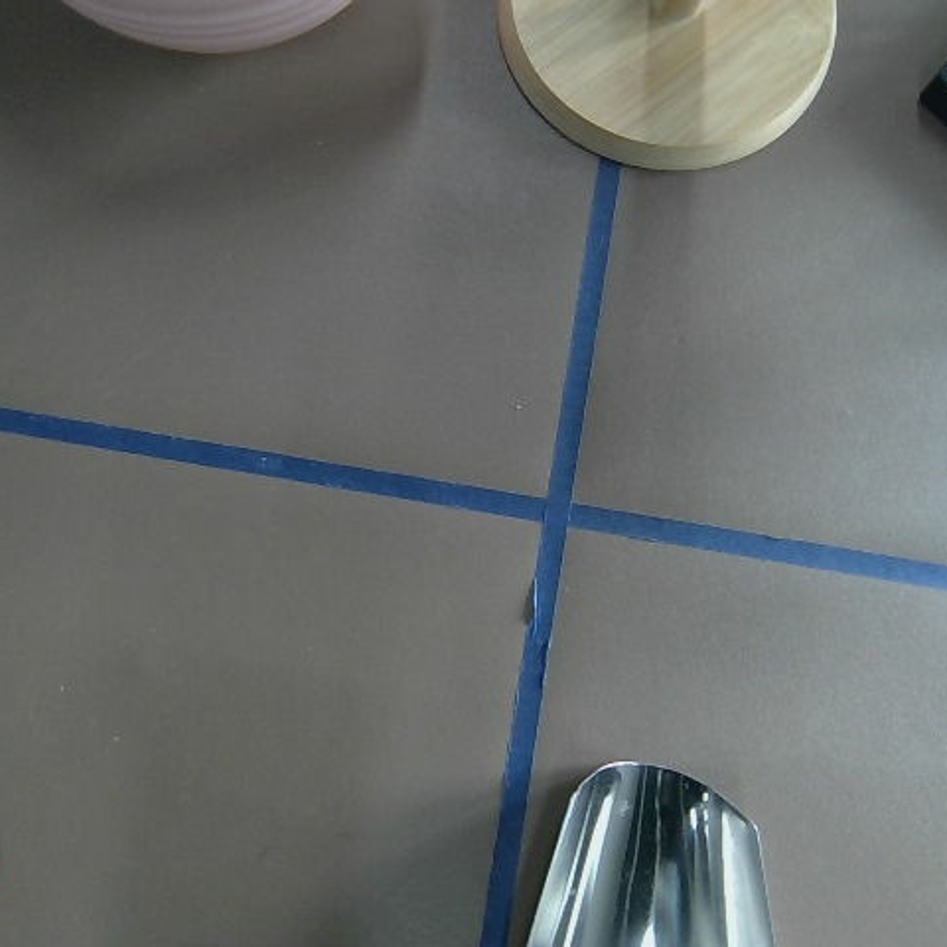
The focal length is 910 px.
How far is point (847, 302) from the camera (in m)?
0.393
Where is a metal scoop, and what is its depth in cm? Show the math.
Pixel: (657, 859)
Edge pixels: (555, 854), (760, 854)
Span in pixels = 760 - 555 = 205 px
Actual span ≈ 7.9 cm
Distance = focal length · actual span / span in pixels = 910 · 7.9 / 205 = 35.1 cm
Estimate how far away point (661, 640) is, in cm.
36.8
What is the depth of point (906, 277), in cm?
39.5
